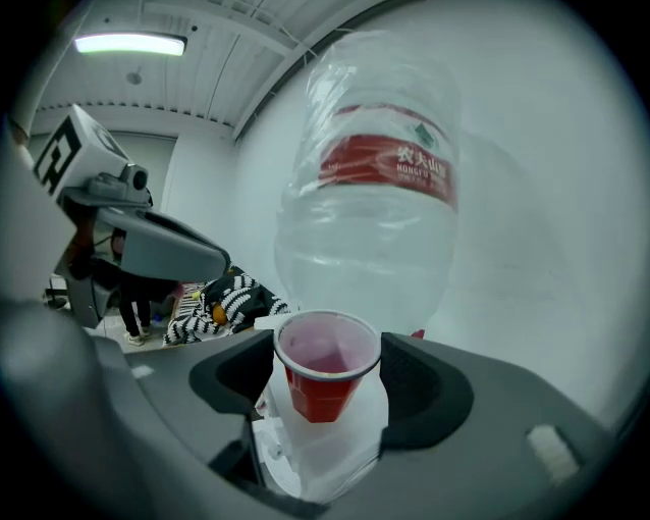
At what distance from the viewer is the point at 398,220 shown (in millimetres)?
132

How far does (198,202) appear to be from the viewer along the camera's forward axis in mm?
1898

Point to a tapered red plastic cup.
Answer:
(326, 386)

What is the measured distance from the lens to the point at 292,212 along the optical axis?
184 millimetres

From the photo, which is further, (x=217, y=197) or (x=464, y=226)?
(x=217, y=197)

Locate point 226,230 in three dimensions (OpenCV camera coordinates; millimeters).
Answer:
(-1594, -463, 2223)

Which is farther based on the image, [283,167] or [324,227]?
[283,167]

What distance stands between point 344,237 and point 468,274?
366mm

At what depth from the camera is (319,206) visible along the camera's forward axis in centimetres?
15.7

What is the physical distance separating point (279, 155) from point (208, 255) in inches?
48.26

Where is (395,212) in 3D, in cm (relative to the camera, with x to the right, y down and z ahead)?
(6.5, -4.4, 13.0)

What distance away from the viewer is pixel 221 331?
0.82 metres

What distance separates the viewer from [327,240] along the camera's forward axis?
0.525 feet

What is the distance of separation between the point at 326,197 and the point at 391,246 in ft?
0.27

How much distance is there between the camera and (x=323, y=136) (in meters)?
0.15

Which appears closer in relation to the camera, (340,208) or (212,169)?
(340,208)

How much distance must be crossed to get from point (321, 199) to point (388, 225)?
0.241ft

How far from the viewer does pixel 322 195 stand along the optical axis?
0.15 m
